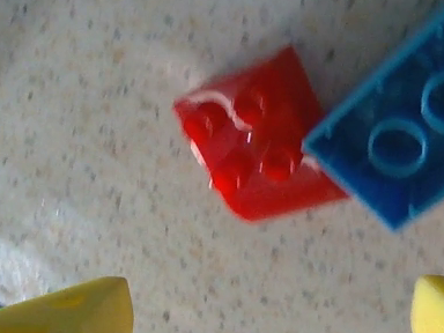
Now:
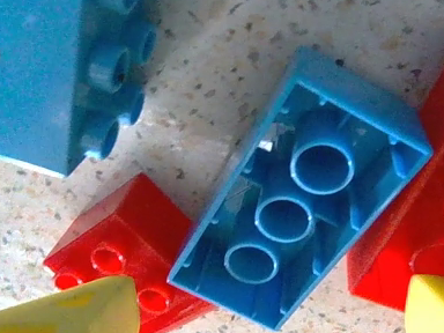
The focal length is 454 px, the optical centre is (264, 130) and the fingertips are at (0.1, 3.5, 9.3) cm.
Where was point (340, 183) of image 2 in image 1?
out of view
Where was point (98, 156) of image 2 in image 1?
out of view
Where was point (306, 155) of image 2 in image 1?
out of view
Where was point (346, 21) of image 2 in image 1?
out of view
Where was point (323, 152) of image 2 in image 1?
out of view
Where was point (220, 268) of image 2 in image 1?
[354, 150]
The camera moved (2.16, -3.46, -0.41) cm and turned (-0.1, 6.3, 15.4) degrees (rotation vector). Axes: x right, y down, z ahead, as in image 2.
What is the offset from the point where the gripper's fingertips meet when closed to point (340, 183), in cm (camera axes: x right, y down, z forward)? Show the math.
Match in image 1: out of view, so can't triangulate
Estimated depth ≈ 9.4 cm
Right of the camera = (x - centre x) · depth / focal length = (340 - 264) · 9.4 / 454 = 1.6 cm
Down from the camera = (y - centre y) · depth / focal length = (183 - 130) · 9.4 / 454 = 1.1 cm
From the fingertips = (right, down, depth) - fingertips = (1.6, 1.1, 9.4) - (0.1, 3.5, 9.3) = (1.5, -2.4, 0.1) cm
Between the fingers? no
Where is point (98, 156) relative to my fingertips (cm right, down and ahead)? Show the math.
Match in image 1: out of view, so can't triangulate
Estimated depth ≈ 9.3 cm
Right of the camera = (x - centre x) · depth / focal length = (98 - 264) · 9.3 / 454 = -3.4 cm
Down from the camera = (y - centre y) · depth / focal length = (156 - 130) · 9.3 / 454 = 0.5 cm
From the fingertips = (right, down, depth) - fingertips = (-3.4, 0.5, 9.3) - (0.1, 3.5, 9.3) = (-3.5, -3.0, 0.0) cm
Between the fingers? no
